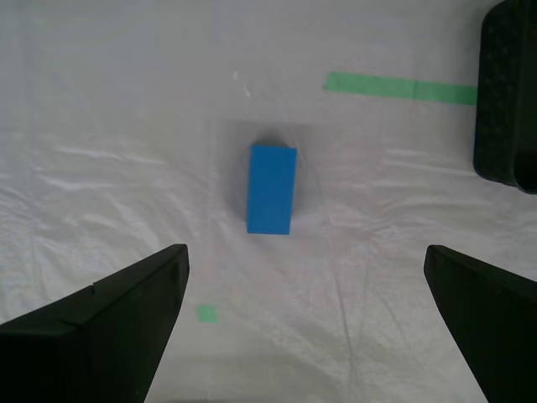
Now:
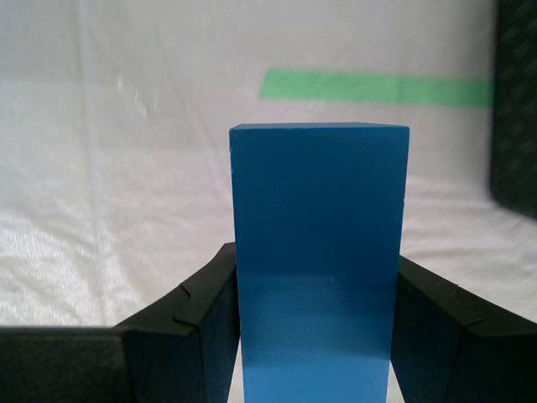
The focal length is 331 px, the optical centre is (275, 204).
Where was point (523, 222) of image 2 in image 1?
[497, 187]
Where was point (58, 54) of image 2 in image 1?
[198, 56]
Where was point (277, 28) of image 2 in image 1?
[338, 46]
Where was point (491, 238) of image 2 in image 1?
[474, 197]
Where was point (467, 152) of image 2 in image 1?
[459, 135]
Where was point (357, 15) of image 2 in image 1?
[389, 40]
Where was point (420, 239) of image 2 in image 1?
[425, 194]
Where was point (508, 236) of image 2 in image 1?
[486, 196]
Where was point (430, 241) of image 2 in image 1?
[431, 196]
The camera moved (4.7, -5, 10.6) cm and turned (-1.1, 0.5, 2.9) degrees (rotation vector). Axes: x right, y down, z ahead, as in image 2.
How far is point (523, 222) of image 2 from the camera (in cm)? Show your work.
Match in image 1: (497, 187)
Lens distortion: small
Without the rotation = (497, 187) rotated by (1.1, -0.5, -2.9) degrees = (492, 170)
Shift in y = 170 − 222 = -52 px
Pixels from centre = 170 − 204 = -34 px
Depth = (focal length × move down − pixels from centre × move ahead) ÷ shift = (331 × (-5) − (-34) × 10.6) ÷ (-52) = (-1655 − (-360.4)) ÷ (-52) = -1294.6 ÷ (-52) = 24.9 cm
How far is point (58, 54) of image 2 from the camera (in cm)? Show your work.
Match in image 1: (198, 56)
Lens distortion: small
Without the rotation = (198, 56) rotated by (1.1, -0.5, -2.9) degrees = (187, 52)
Shift in x = 187 − 58 = 129 px
Pixels from centre = 187 − 275 = -88 px
Depth = (focal length × move right − pixels from centre × move ahead) ÷ shift = (331 × 4.7 − (-88) × 10.6) ÷ 129 = (1555.7 − (-932.8)) ÷ 129 = 2488.5 ÷ 129 = 19.3 cm
